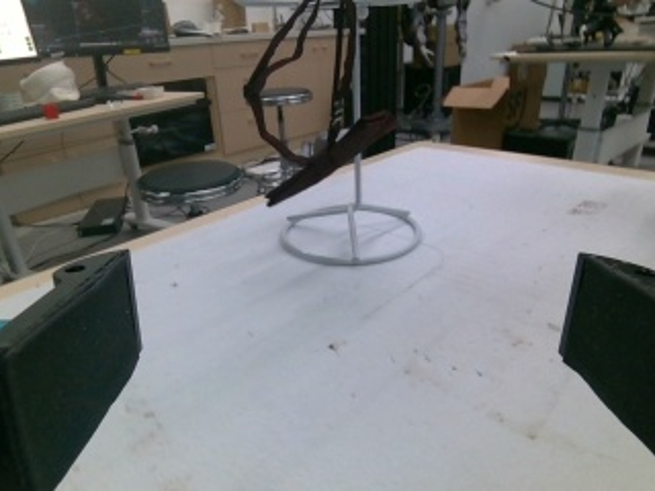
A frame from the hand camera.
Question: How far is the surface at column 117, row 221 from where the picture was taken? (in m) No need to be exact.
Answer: The depth is 2.21m.

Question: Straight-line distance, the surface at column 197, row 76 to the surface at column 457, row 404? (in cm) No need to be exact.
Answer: About 304cm apart.

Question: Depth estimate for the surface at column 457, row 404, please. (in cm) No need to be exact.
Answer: About 24cm from the camera.

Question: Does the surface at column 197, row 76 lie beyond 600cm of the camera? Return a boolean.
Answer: false

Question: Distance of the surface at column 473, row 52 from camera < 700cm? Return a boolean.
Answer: true

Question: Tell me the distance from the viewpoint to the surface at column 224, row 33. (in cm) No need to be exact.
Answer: The surface at column 224, row 33 sits about 296cm away.

